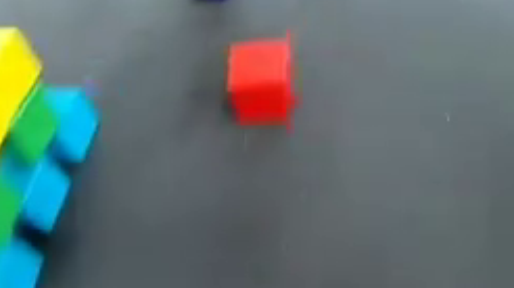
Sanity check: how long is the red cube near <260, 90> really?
4.5 centimeters
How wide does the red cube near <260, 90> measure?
3.1 centimeters
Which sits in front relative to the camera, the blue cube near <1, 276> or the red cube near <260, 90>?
the blue cube
